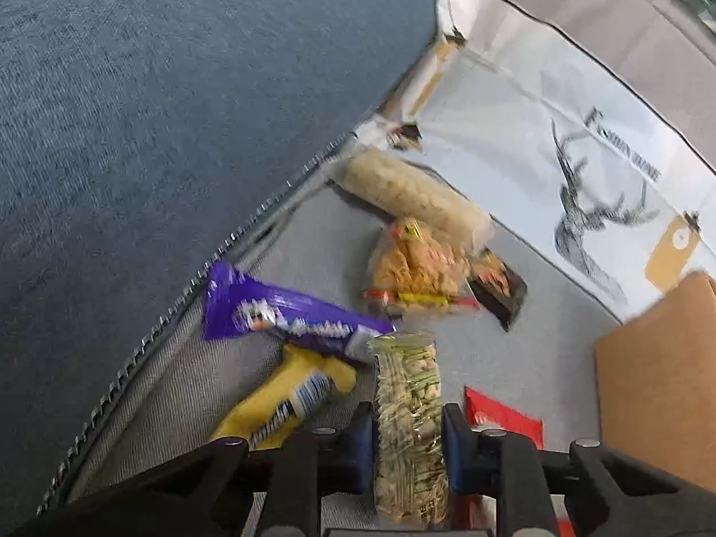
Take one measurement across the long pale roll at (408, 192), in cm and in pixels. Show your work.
Real span ≈ 12.0 cm
Endpoints: (348, 160), (490, 237)
Apparent span = √((490 - 348)² + (237 - 160)²) = 162 px
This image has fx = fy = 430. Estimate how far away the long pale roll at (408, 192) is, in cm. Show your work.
Distance = focal length · real span / apparent span = 430 · 12.0 / 162 = 31.9 cm
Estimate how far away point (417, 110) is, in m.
0.450
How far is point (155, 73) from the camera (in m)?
0.083
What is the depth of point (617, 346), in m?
0.359
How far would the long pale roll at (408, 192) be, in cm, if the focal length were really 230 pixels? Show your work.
Distance = focal length · real span / apparent span = 230 · 12.0 / 162 = 17.0 cm
